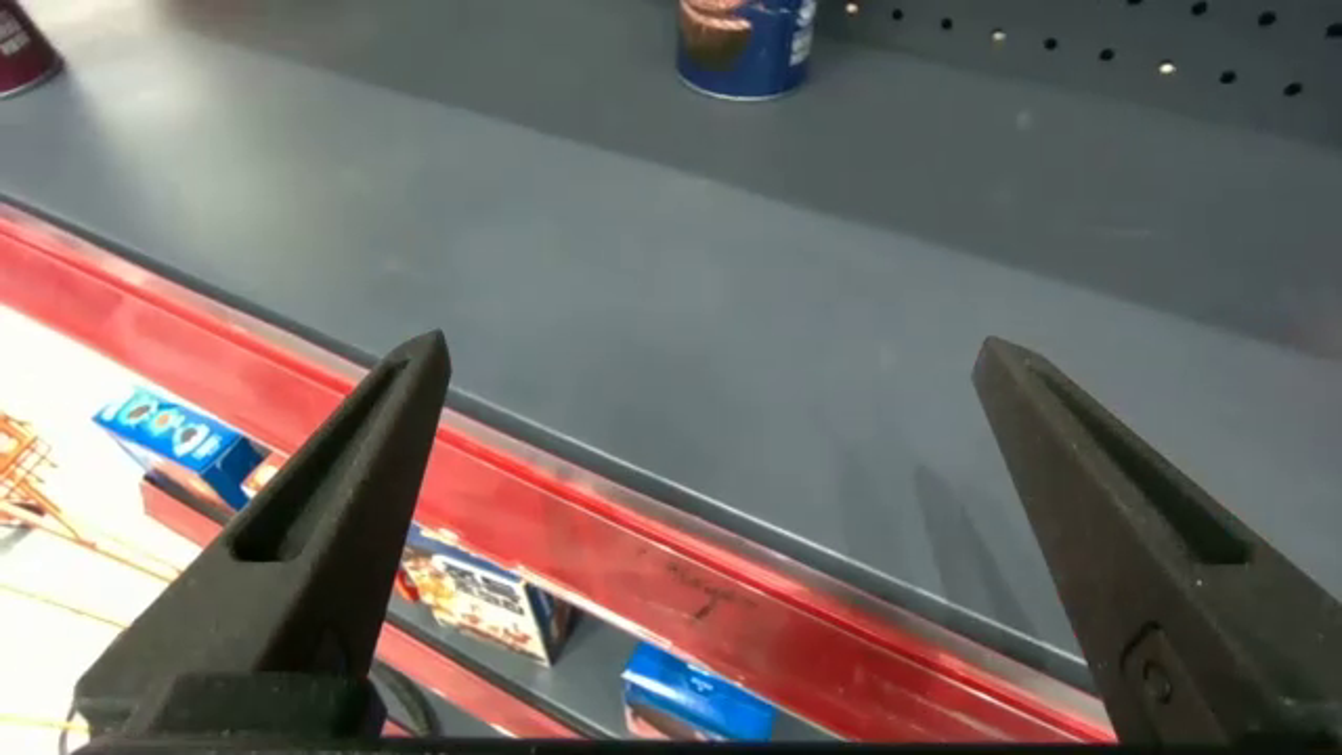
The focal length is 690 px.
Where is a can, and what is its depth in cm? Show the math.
Position in the image: (743, 51)
Edge pixels: (678, 50), (810, 50)
Span in pixels = 810 - 678 = 132 px
Actual span ≈ 6.1 cm
Depth = focal length · actual span / span in pixels = 690 · 6.1 / 132 = 31.9 cm
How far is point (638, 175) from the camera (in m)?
0.283
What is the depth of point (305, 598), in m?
0.072
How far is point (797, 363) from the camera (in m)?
0.225
